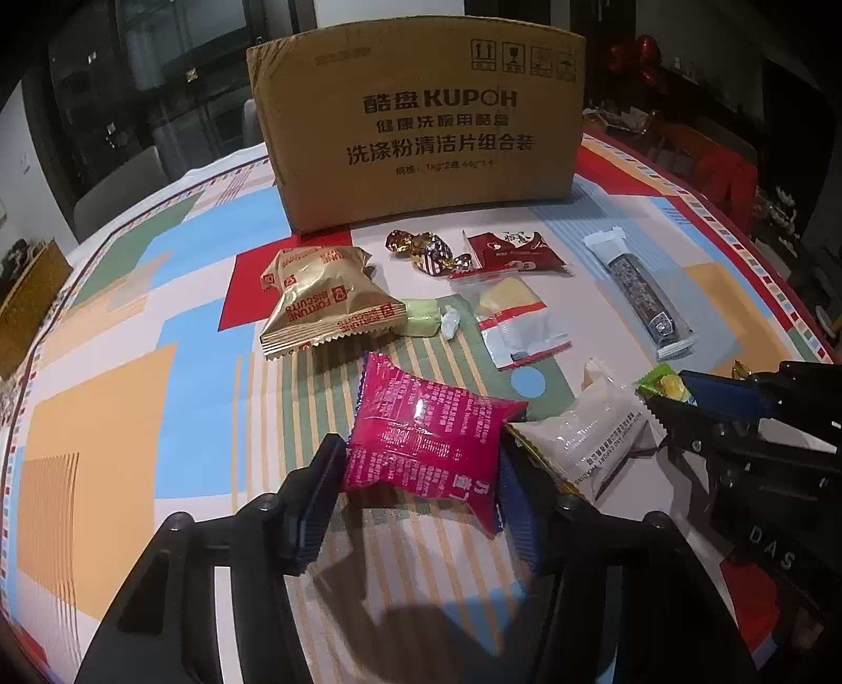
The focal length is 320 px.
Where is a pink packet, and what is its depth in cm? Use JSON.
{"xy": [425, 438], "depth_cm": 10.1}
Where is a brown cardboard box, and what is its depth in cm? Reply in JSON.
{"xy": [384, 117], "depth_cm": 15.9}
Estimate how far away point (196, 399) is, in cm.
14.6
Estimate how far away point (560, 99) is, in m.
0.156
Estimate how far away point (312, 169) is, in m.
0.177
